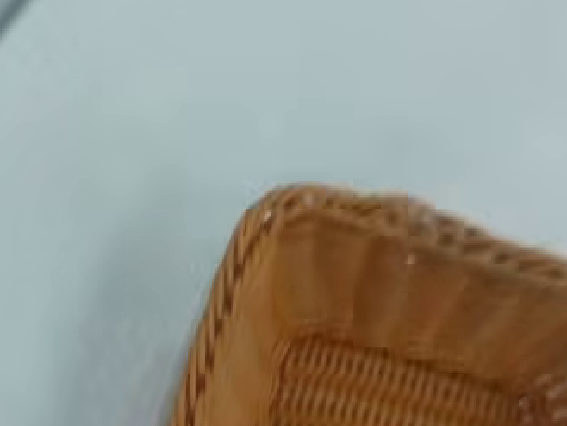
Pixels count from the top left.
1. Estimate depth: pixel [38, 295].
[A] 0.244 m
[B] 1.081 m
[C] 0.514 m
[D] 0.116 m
[C]
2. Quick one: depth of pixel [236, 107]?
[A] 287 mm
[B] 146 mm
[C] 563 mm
[C]
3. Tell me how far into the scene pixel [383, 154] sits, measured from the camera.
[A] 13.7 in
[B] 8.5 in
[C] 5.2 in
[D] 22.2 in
[D]
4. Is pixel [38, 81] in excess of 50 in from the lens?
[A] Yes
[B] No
[B]
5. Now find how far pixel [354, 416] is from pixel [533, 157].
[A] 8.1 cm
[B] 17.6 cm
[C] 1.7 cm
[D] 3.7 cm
[B]
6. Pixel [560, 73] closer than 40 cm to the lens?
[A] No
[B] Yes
[A]
